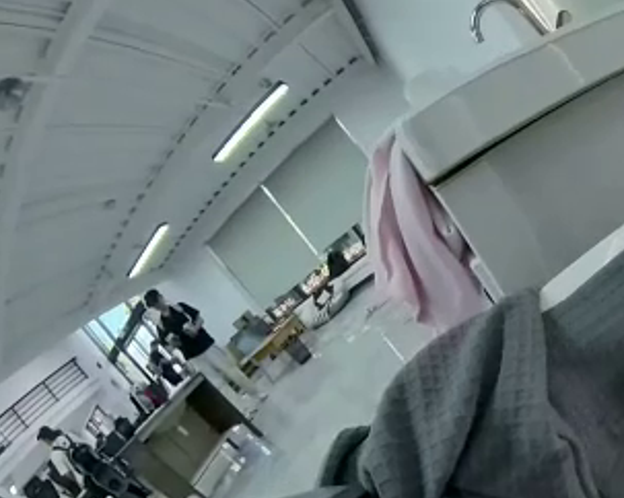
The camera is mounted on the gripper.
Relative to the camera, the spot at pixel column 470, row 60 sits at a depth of 129 centimeters.
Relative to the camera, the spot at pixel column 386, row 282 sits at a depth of 39 centimeters.
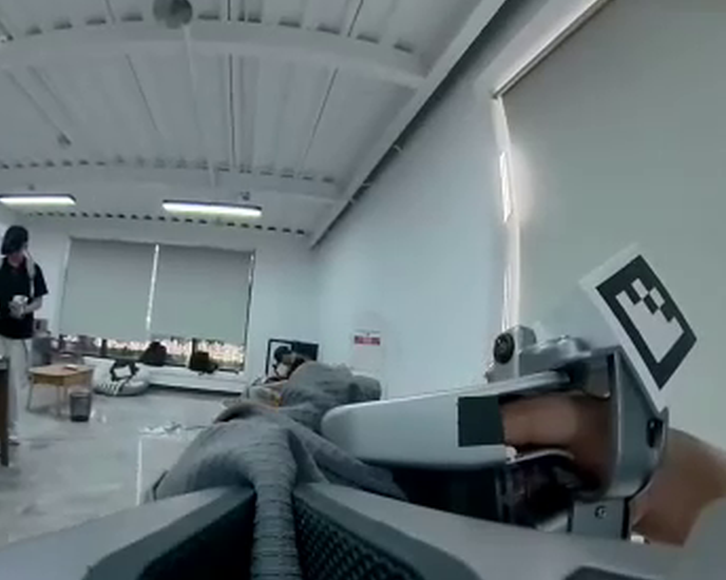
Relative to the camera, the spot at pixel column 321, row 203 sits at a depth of 415 centimeters.
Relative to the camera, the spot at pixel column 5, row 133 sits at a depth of 176 centimeters.
